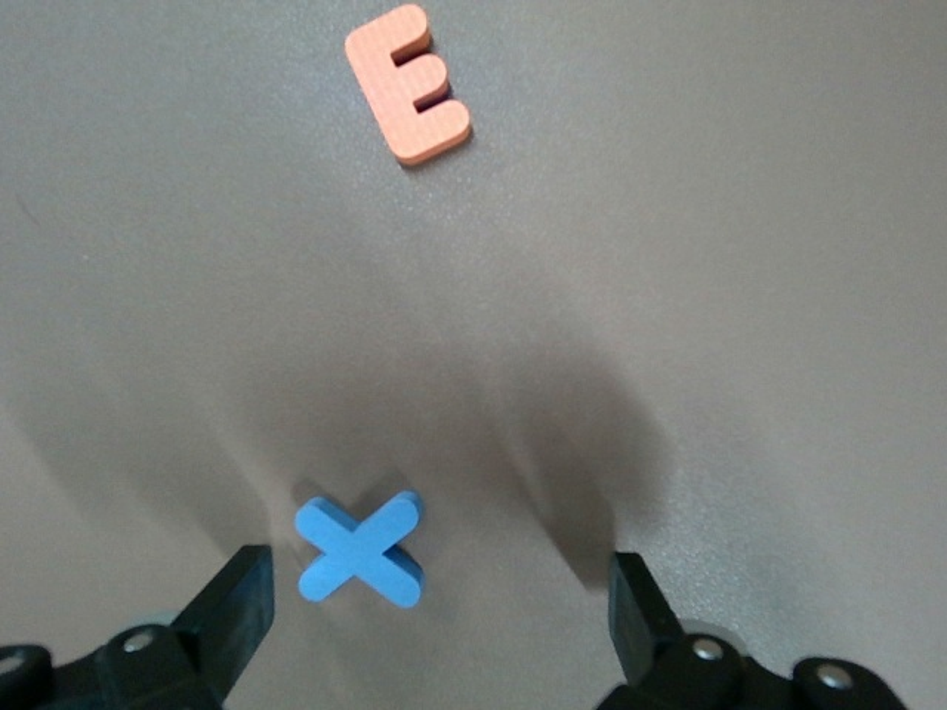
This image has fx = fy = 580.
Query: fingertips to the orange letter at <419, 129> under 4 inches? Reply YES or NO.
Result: NO
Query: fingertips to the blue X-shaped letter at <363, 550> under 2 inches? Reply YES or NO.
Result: YES
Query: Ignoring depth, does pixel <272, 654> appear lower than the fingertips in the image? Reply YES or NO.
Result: YES
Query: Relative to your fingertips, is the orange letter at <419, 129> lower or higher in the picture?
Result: higher
